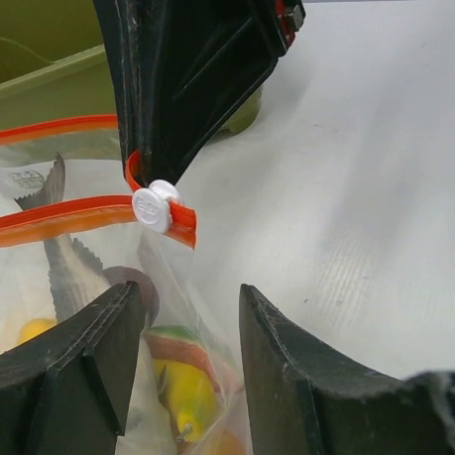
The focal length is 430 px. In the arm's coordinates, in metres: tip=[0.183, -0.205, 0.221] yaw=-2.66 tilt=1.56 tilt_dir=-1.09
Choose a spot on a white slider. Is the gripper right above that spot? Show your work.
White slider: pixel (155, 208)
Spot straight below the gripper: (269, 446)
Gap right in the image: about -0.003 m
Gap up in the image: about 0.014 m
Image right, in the arm's axes = (cos(yaw), sin(yaw)) = (cos(-2.66), sin(-2.66)) = (-0.886, -0.463)
Image up, in the arm's axes = (-sin(yaw), cos(yaw)) = (0.463, -0.886)
Move = gap right * image right + gap up * image up = -0.003 * (-0.886, -0.463) + 0.014 * (0.463, -0.886) = (0.009, -0.011) m
New position = tip + move = (0.183, -0.205) + (0.009, -0.011) = (0.192, -0.216) m
Distance to move = sqrt(0.009^2 + (-0.011)^2) = 0.014 m
Lined up (within 0.02 m)? 0.014 < 0.02, so yes
